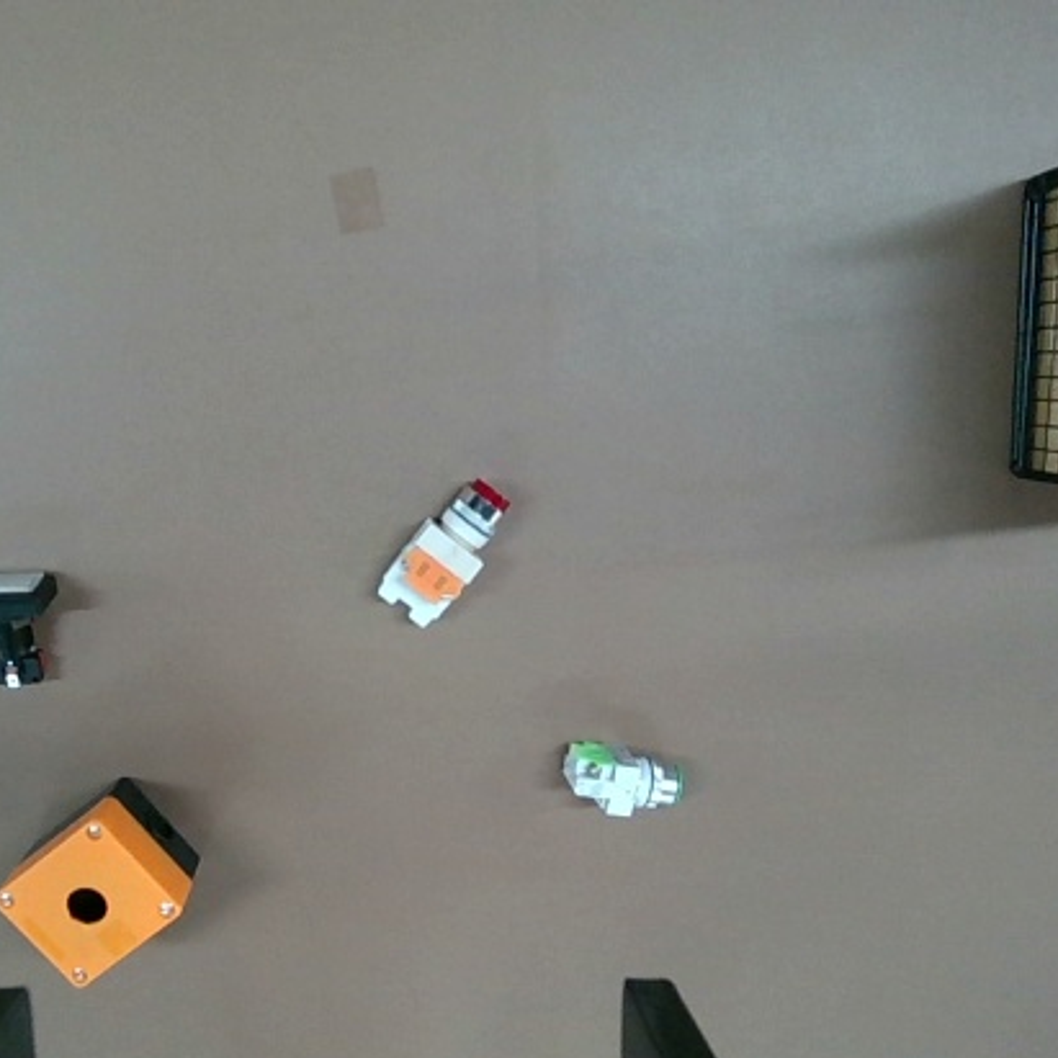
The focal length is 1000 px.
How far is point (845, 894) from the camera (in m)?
0.611
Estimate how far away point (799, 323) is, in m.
0.529
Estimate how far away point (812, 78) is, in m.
0.500
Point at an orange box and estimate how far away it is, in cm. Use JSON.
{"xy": [106, 886], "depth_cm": 52.9}
